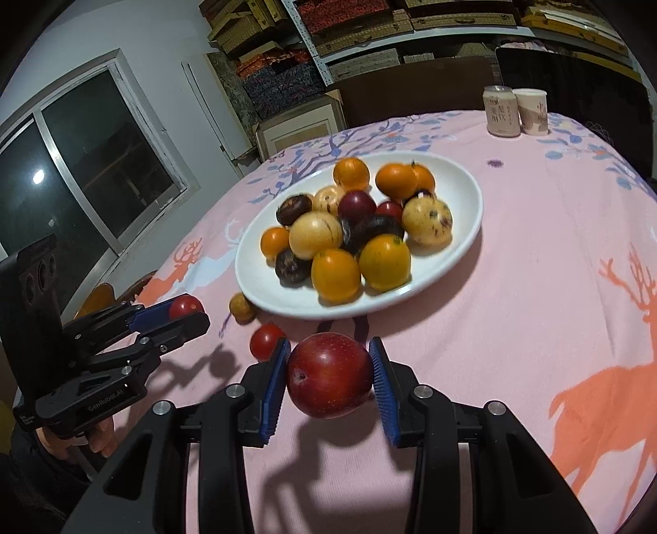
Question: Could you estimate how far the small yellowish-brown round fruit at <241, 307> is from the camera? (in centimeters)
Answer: Roughly 22.4 cm

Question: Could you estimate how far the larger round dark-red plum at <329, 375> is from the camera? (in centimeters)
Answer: Roughly 9.5 cm

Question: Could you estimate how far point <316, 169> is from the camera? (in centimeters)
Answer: Roughly 44.5 cm

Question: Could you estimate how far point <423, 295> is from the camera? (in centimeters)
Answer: Roughly 18.2 cm

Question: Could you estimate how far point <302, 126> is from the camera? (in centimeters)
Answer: Roughly 128.2 cm

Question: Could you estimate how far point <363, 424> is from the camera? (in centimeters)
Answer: Roughly 13.3 cm

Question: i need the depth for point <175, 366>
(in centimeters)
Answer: Roughly 22.9 cm

